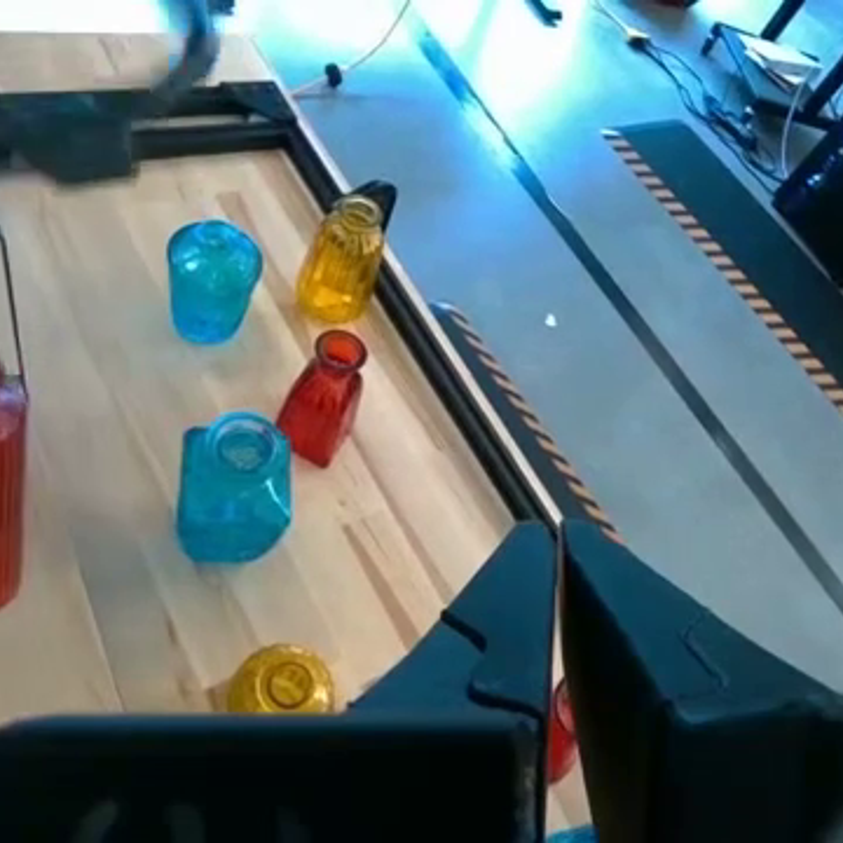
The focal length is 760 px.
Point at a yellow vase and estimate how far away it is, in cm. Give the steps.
Location: (340, 268)
Endpoints: (324, 318), (364, 198)
Span in pixels = √((364 − 324)² + (318 − 198)²) = 126 px
Physical span ≈ 11.2 cm
Depth = focal length × physical span ÷ span in pixels = 760 × 11.2 ÷ 126 = 67.6 cm
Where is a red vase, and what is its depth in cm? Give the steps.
Location: (319, 408)
Endpoints: (299, 382), (353, 409)
Span in pixels = √((353 − 299)² + (409 − 382)²) = 60 px
Physical span ≈ 4.4 cm
Depth = focal length × physical span ÷ span in pixels = 760 × 4.4 ÷ 60 = 55.7 cm
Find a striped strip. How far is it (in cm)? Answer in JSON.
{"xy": [684, 218], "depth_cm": 263.9}
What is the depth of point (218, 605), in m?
0.514
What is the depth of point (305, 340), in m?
0.662
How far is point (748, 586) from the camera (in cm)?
185.0
